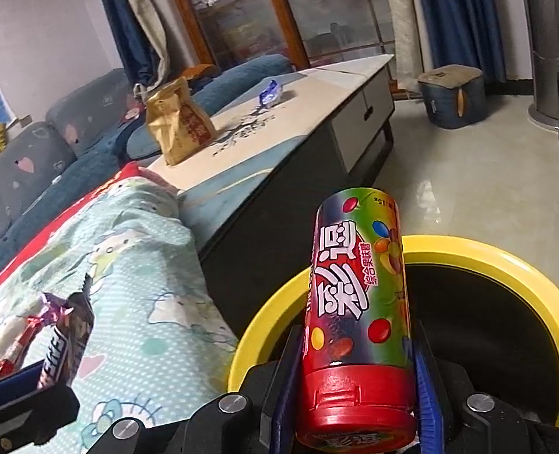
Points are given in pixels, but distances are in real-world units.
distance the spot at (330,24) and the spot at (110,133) 1.837 m or so.
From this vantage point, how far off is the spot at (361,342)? It's 0.090 m away.
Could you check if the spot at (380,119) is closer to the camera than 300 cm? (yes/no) Yes.
